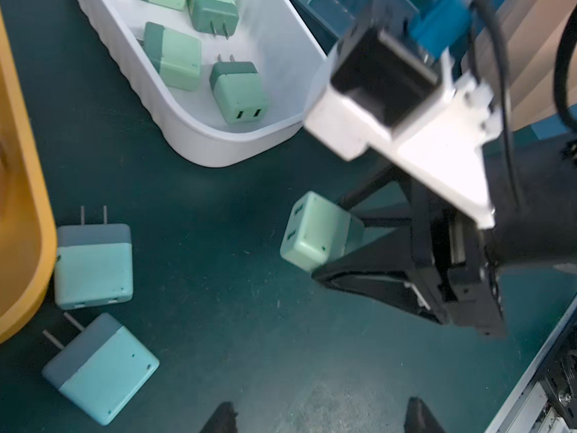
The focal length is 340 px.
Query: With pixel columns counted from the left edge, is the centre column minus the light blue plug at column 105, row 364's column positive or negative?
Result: positive
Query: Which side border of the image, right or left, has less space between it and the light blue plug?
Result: left
